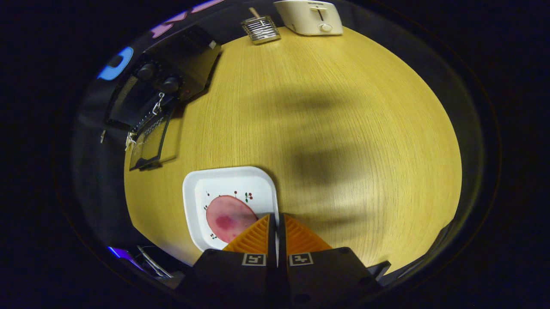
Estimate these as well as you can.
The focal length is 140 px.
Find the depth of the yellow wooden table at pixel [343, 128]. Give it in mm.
159 millimetres
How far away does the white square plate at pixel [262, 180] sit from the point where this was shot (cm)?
16.6 centimetres
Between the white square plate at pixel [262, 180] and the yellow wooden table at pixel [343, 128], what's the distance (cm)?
12.4 centimetres
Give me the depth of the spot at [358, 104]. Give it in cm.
15.7 centimetres
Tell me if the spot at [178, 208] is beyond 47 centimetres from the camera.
no
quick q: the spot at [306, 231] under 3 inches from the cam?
no
